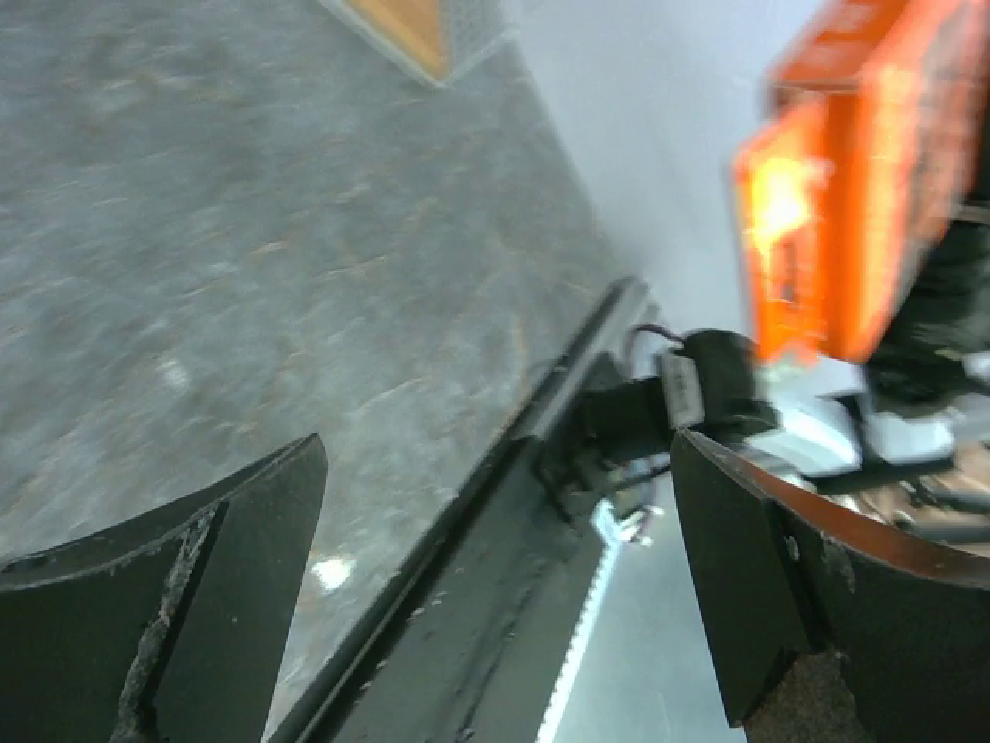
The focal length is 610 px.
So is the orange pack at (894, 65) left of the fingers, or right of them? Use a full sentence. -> With the gripper as reference, the orange pack at (894, 65) sits to the right.
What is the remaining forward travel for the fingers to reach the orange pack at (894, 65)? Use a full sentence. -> Measured along the approach axis, the fingertips are short of the orange pack at (894, 65) by 5.5 cm.
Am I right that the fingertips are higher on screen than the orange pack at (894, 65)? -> No.
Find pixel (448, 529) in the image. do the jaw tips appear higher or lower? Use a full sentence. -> In the image, the jaw tips appear higher than pixel (448, 529).
